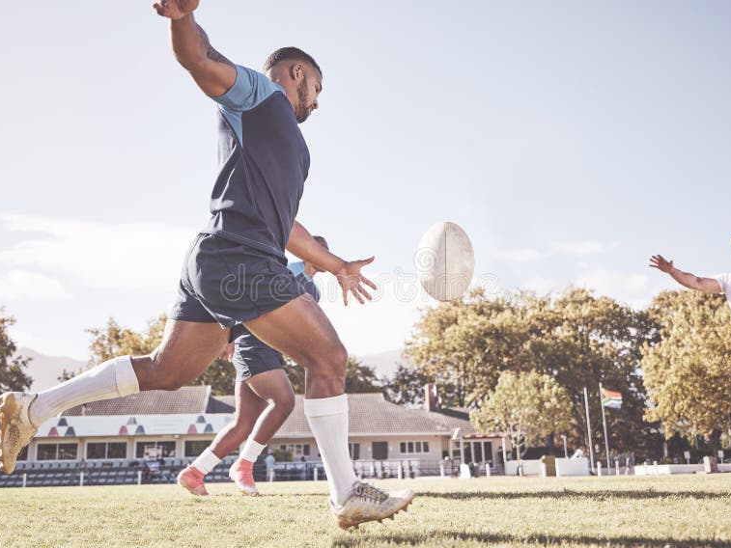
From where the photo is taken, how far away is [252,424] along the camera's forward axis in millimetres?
7153

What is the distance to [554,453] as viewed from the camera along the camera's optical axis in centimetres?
5833

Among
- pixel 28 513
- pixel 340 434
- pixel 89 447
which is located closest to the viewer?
pixel 340 434

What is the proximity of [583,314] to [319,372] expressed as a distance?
5178 centimetres

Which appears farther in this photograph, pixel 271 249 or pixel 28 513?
pixel 28 513

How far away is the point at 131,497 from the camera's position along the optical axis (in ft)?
22.1

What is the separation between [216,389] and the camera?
5635 centimetres

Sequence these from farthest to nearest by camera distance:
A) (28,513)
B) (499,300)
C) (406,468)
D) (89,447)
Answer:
(499,300)
(89,447)
(406,468)
(28,513)

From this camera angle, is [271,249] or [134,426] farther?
[134,426]

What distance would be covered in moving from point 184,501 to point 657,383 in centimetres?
3084

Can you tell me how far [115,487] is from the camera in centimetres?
1165

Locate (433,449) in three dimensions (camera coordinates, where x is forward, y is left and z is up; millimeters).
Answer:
(52964, -5572, -14458)

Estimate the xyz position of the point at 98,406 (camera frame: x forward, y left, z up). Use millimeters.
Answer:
(48201, 20074, -9965)

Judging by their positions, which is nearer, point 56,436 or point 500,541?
point 500,541

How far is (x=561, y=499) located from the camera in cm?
528

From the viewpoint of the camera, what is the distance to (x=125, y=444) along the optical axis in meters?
46.3

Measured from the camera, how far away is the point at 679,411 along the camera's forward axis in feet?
98.4

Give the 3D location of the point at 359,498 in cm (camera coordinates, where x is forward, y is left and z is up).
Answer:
(333, 3, -116)

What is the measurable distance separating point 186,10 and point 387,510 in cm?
262

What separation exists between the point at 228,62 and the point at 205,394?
48419 mm

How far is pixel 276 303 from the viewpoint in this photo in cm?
331

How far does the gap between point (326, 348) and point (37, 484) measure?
34.3m

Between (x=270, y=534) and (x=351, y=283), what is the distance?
169 centimetres
